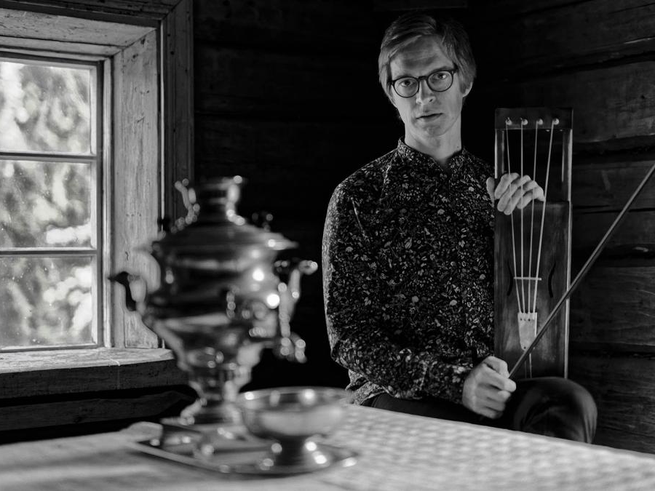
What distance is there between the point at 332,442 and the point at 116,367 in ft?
4.37

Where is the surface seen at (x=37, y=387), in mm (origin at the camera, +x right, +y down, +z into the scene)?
(-814, 398, 2437)

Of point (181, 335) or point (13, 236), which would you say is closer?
point (181, 335)

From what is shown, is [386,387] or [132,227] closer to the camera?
[386,387]

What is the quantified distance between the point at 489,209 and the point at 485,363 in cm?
53

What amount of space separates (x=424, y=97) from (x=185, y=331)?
1.30 m

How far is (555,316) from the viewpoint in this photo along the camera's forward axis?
222 centimetres

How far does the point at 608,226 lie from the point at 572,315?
0.97 feet

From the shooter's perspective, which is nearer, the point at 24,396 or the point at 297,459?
the point at 297,459

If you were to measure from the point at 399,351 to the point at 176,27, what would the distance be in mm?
1249

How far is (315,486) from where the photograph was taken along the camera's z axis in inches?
43.0

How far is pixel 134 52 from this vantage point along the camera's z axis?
272cm

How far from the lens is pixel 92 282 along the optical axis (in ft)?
9.26

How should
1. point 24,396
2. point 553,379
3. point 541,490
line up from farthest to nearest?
point 24,396 → point 553,379 → point 541,490

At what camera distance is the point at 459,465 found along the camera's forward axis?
1183mm

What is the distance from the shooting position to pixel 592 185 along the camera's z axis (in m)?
2.55

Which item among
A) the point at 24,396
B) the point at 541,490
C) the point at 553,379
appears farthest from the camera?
the point at 24,396

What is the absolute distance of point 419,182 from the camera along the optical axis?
233cm

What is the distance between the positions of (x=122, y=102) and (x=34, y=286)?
0.65 m

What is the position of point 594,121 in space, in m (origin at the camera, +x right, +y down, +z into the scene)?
(0.80, -0.37, 2.54)

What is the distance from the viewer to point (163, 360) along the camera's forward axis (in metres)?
2.57

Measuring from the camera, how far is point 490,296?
2287mm

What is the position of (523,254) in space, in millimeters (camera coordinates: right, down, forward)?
(513, 23, 2234)
